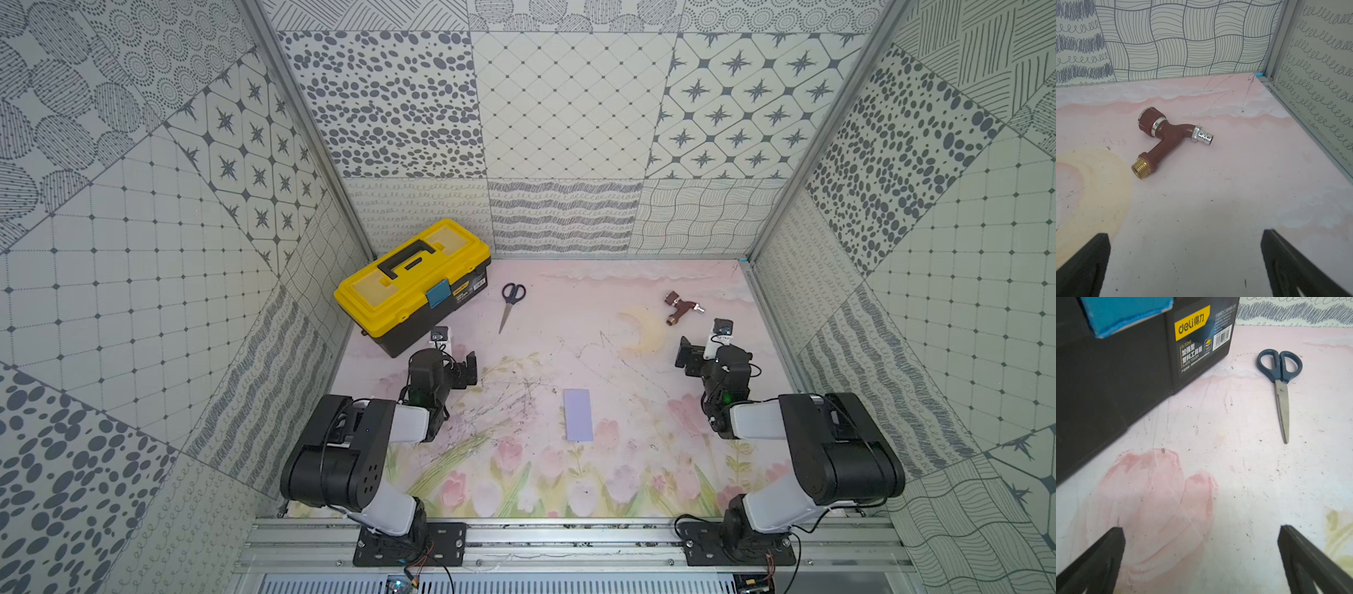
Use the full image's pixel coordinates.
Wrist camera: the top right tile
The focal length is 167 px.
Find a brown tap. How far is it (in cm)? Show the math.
Pixel: (1167, 139)
Endpoints: (1149, 107), (1171, 151)
Span in the image = √((1171 − 1149)² + (151 − 107)²) = 49 px
Actual span ≈ 7.1 cm
Depth = focal length × actual span / span in the image = 167 × 7.1 / 49 = 24.2 cm
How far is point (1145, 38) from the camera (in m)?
0.360
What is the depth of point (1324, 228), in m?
0.172
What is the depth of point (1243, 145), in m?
0.250
